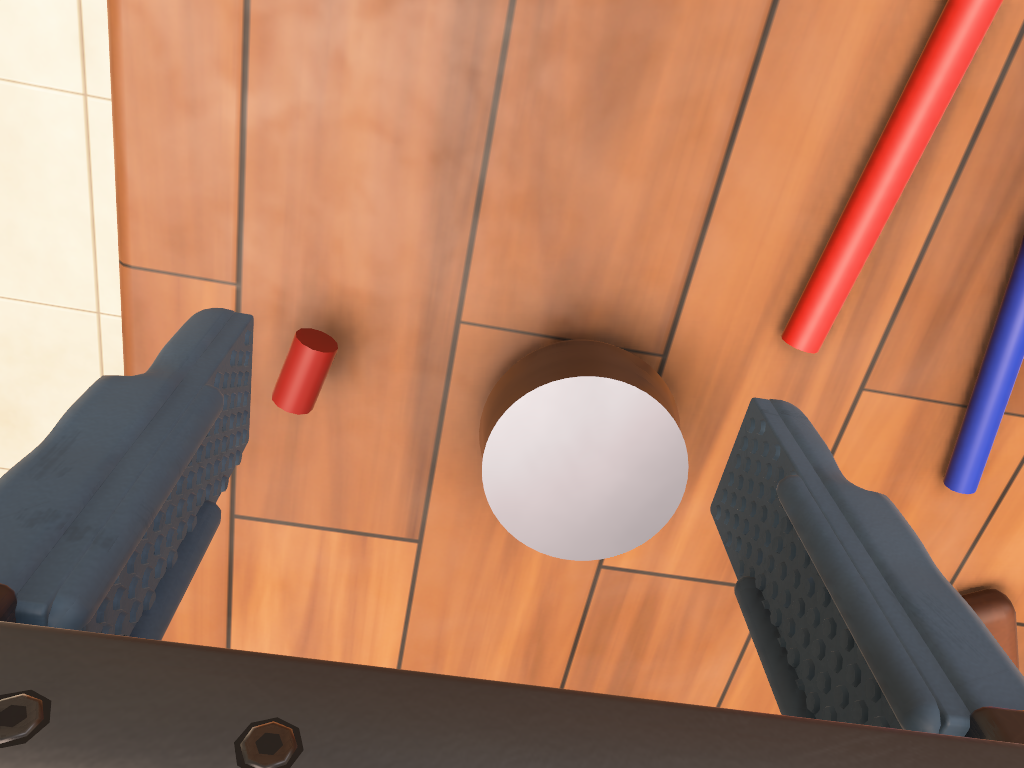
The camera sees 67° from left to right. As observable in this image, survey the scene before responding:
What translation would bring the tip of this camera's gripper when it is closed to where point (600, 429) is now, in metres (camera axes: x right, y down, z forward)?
(0.036, 0.011, 0.142)

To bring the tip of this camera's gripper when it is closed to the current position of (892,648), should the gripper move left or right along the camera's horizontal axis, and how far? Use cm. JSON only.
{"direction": "right", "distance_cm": 4.9}

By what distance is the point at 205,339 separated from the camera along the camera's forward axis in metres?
0.13

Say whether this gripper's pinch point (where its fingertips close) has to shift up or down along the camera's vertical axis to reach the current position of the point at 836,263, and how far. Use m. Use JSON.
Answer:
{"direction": "up", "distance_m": 0.053}

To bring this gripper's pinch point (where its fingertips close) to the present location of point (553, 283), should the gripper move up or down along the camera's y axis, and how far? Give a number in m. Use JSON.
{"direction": "up", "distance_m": 0.048}

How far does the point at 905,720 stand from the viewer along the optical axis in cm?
8.9

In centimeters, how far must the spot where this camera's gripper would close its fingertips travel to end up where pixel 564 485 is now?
15.6

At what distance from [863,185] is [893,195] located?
0.037ft

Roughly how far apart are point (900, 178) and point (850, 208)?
0.02 meters

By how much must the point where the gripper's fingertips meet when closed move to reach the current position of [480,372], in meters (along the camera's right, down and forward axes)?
(-0.011, -0.012, 0.183)

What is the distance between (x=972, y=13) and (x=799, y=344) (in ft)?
0.42

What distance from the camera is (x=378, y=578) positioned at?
1.279ft

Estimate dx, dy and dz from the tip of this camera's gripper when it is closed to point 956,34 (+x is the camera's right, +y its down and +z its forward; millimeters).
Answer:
(153, -125, 110)

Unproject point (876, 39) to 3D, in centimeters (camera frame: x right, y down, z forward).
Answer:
(13.0, -12.3, 27.7)

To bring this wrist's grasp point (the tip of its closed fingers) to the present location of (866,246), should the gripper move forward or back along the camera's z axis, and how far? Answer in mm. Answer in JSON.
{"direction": "forward", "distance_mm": 144}

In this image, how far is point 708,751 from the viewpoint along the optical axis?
0.06m

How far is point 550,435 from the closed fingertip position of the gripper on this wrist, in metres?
0.14

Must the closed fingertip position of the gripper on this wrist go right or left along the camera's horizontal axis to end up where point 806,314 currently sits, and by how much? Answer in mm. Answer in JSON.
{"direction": "right", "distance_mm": 121}

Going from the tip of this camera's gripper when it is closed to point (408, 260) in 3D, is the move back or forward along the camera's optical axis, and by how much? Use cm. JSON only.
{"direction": "forward", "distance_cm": 15.9}

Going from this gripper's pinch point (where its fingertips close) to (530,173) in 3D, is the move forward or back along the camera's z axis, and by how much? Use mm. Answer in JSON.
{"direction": "forward", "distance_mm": 144}
